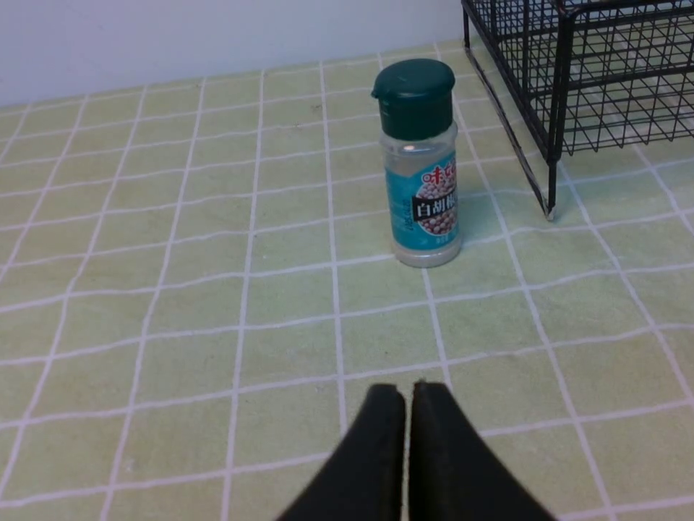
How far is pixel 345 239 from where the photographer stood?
14.67 inches

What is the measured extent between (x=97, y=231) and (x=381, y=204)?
17.4 cm

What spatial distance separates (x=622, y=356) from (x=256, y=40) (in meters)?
0.391

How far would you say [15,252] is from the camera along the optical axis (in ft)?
1.329

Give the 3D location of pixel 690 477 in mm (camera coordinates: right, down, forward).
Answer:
(129, 82, 237)

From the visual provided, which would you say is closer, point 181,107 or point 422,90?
point 422,90

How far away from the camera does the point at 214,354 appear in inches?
12.62

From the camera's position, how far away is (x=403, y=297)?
0.331 metres

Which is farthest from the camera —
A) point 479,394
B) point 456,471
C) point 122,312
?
point 122,312

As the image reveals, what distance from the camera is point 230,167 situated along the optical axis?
44.6 centimetres

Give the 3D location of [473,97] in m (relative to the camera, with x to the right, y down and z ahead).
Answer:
(0.093, -0.120, 0.475)

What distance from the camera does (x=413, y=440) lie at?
0.101 metres

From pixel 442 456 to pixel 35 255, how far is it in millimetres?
372

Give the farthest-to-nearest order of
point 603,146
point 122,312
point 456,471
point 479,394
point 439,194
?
1. point 603,146
2. point 122,312
3. point 439,194
4. point 479,394
5. point 456,471

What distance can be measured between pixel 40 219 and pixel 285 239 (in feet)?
0.541

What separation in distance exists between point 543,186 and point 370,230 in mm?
106

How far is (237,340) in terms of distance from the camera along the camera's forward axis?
0.325 metres

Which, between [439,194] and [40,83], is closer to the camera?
[439,194]

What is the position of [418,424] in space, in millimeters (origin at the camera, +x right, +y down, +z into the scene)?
(11, 25, 98)

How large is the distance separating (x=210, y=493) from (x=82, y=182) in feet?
0.886

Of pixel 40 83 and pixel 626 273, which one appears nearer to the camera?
pixel 626 273

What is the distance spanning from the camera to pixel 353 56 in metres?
0.553

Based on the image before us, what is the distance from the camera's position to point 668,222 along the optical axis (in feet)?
1.126
